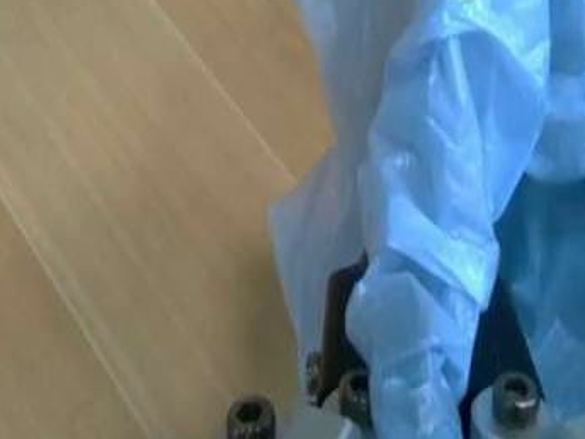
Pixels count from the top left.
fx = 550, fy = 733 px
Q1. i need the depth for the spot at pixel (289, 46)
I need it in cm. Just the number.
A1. 39.6

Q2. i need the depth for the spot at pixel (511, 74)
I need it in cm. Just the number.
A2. 10.8

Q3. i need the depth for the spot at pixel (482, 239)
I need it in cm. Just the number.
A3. 10.5

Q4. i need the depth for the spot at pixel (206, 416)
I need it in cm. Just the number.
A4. 31.1

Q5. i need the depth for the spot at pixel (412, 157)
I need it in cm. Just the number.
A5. 10.6

